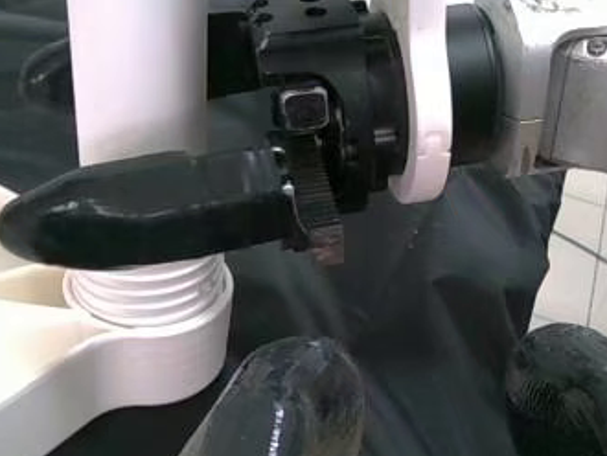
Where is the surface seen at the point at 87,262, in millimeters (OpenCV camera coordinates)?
(-52, 9, 190)

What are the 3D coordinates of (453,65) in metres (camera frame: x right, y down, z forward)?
(0.042, -0.045, 0.212)

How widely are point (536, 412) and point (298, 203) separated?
0.375 ft

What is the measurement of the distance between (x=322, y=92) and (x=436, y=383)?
0.419 ft

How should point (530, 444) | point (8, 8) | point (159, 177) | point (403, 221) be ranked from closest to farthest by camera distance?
point (530, 444), point (159, 177), point (403, 221), point (8, 8)

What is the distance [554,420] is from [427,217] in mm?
290

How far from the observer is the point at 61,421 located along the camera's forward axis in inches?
8.89

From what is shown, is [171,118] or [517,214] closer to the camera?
[171,118]

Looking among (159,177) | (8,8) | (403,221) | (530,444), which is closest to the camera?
(530,444)

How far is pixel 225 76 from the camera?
0.813ft

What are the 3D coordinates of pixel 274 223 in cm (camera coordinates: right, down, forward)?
(-0.7, -0.1, 19.6)

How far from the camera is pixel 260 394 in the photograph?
7.8 centimetres

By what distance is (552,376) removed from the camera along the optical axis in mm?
83

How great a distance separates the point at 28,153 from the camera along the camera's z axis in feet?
1.21

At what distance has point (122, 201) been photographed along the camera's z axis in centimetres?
18.4

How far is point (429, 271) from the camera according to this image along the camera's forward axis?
0.33 m

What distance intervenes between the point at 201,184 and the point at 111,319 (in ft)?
0.20

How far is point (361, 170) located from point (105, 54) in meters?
0.07

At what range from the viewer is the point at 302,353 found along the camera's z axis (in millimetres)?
91

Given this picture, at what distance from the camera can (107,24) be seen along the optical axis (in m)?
0.20

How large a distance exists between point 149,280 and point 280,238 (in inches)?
1.65

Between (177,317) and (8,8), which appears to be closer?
(177,317)

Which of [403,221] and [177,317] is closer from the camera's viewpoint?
[177,317]
